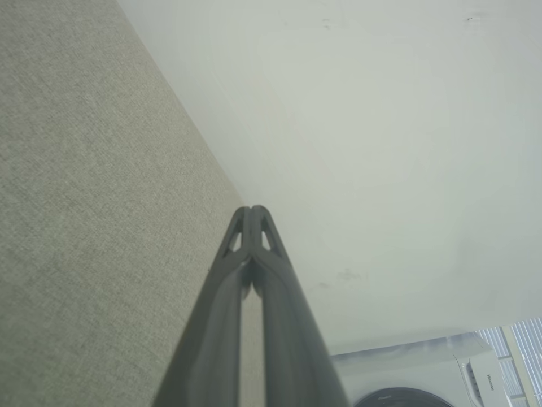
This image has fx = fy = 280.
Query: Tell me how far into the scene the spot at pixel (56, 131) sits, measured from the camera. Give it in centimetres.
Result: Maybe 17.3 centimetres.
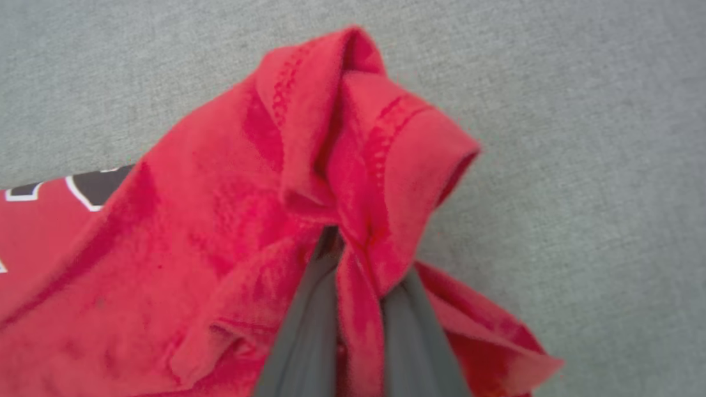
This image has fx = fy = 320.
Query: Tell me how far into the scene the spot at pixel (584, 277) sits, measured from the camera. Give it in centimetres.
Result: Maybe 11.9 centimetres.
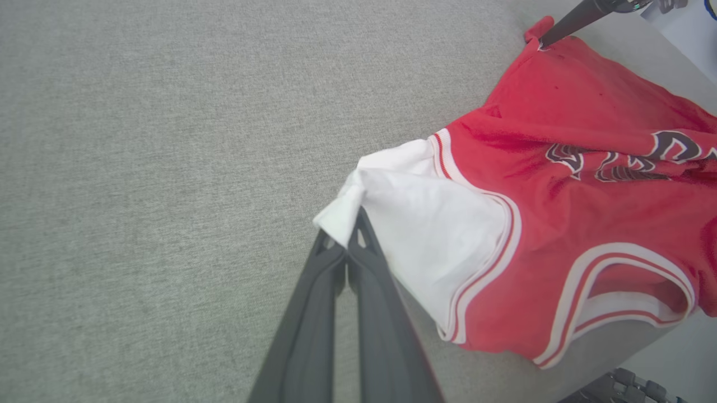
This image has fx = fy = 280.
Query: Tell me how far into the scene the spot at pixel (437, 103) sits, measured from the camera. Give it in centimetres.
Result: Maybe 23.0 centimetres.
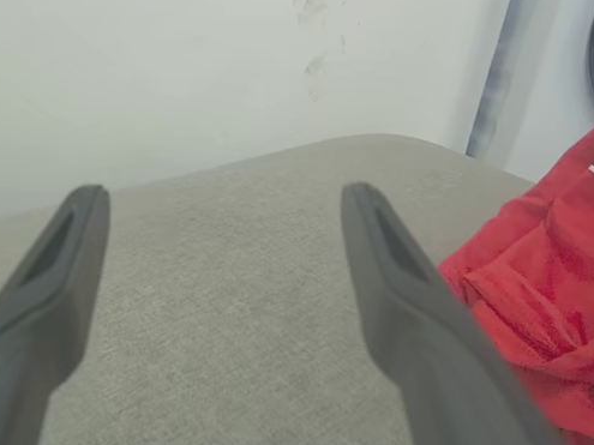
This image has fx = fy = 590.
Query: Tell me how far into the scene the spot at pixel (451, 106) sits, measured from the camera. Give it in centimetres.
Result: Maybe 108.8 centimetres.
